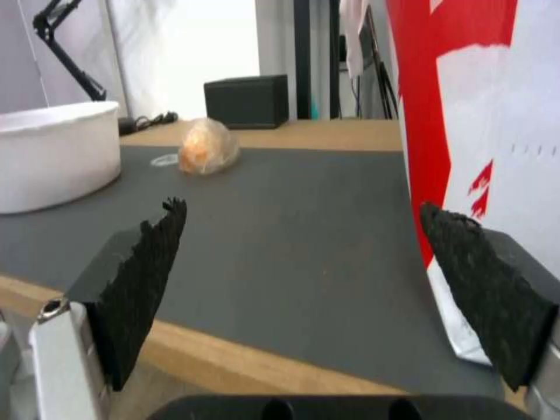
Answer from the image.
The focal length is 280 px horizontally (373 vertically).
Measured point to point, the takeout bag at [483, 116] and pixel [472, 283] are 9 centimeters apart.
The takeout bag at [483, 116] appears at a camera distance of 15 centimeters.
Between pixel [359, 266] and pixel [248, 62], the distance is 70 centimeters.
